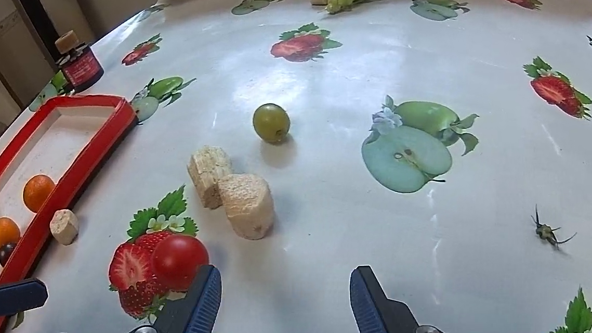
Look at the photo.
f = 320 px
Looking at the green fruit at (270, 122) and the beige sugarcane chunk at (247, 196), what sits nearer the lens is the beige sugarcane chunk.
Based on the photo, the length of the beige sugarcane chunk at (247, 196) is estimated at 1.5 in.
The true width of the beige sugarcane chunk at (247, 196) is 1.0 in.
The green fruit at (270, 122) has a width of 1.1 in.
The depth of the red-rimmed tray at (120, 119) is 10.5 in.
